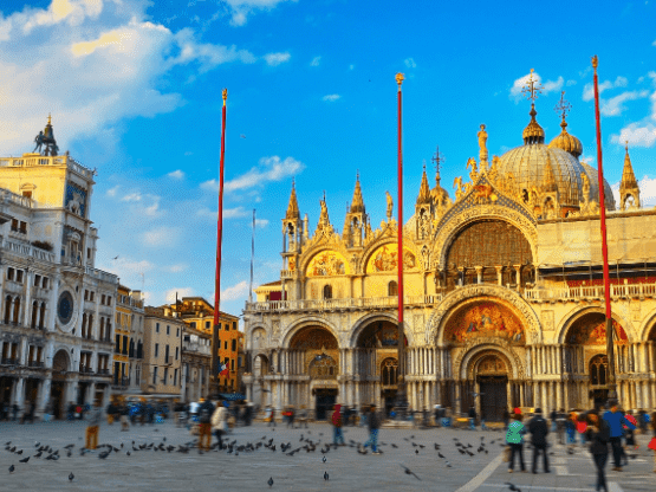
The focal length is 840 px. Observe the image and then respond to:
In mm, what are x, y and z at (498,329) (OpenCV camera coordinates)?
(11286, 5534, 56732)

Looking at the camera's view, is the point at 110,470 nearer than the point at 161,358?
Yes

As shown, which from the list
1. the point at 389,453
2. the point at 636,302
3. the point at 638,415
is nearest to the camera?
the point at 389,453

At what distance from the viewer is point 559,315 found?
53.5 meters

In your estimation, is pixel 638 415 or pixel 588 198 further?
pixel 588 198

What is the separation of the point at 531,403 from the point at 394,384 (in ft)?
31.5

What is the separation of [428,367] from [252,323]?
1427cm

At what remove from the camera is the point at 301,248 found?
65.3 m

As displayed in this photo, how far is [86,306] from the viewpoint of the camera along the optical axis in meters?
59.5

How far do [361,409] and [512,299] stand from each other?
1252 centimetres

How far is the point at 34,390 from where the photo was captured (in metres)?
54.5

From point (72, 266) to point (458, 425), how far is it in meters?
27.4

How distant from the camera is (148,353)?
74686mm

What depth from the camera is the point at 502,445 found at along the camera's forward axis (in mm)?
33170

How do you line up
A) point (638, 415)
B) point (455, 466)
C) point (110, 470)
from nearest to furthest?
1. point (110, 470)
2. point (455, 466)
3. point (638, 415)

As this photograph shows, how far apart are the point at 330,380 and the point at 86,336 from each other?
17958 millimetres

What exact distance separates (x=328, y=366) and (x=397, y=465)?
41041 millimetres

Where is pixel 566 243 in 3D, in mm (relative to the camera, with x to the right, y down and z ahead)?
(15736, -218, 56440)

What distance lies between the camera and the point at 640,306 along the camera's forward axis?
5202 cm

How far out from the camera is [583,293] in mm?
53281

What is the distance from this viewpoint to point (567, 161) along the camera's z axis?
239 feet

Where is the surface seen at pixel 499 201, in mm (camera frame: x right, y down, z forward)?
(11845, -3095, 58835)

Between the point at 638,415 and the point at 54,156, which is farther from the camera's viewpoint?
the point at 54,156
